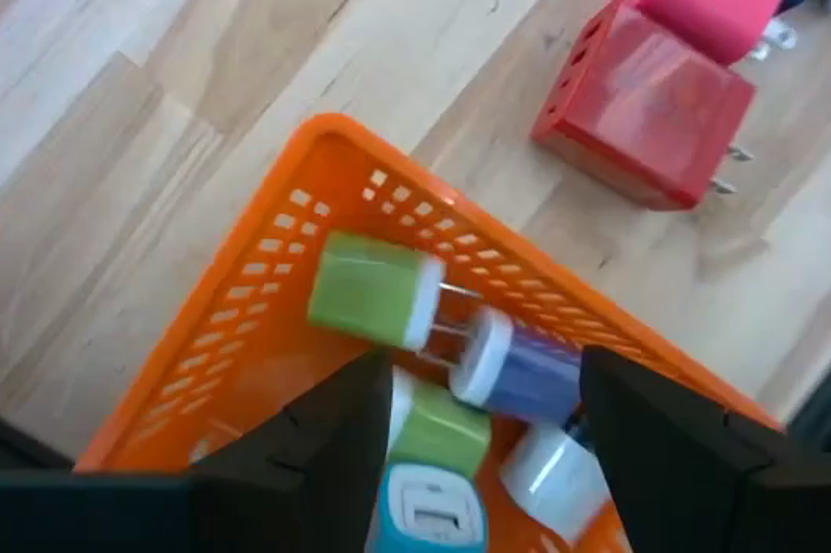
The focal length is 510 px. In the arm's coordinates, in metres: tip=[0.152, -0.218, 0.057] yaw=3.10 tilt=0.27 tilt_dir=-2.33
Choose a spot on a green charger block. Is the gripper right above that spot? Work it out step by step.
Green charger block: pixel (374, 296)
Where the gripper would land: (439, 302)
Gap right in the picture ≈ -0.023 m
Gap up in the picture ≈ 0.007 m
Picture right, in the arm's axes = (cos(yaw), sin(yaw)) = (cos(3.10), sin(3.10)) = (-0.999, 0.042)
Picture up, in the arm's axes = (-sin(yaw), cos(yaw)) = (-0.042, -0.999)
Move = gap right · picture right + gap up · picture up = -0.023 · (-0.999, 0.042) + 0.007 · (-0.042, -0.999) = (0.023, -0.008) m
New position = tip + move = (0.152, -0.218) + (0.023, -0.008) = (0.175, -0.226) m
Length of the move = √(0.023² + (-0.008)²) = 0.024 m
Lined up (within 0.02 m)? 0.024 ≥ 0.02, so no
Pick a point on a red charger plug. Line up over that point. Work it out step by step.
Red charger plug: pixel (644, 110)
Where the gripper would land: (439, 302)
Gap right in the picture ≈ 0.059 m
Gap up in the picture ≈ 0.062 m
Picture right, in the arm's axes = (cos(yaw), sin(yaw)) = (cos(3.10), sin(3.10)) = (-0.999, 0.042)
Picture up, in the arm's axes = (-sin(yaw), cos(yaw)) = (-0.042, -0.999)
Move = gap right · picture right + gap up · picture up = 0.059 · (-0.999, 0.042) + 0.062 · (-0.042, -0.999) = (-0.062, -0.059) m
New position = tip + move = (0.152, -0.218) + (-0.062, -0.059) = (0.090, -0.277) m
Length of the move = √((-0.062)² + (-0.059)²) = 0.086 m
Lined up before the move (within 0.02 m)? 0.086 ≥ 0.02, so no
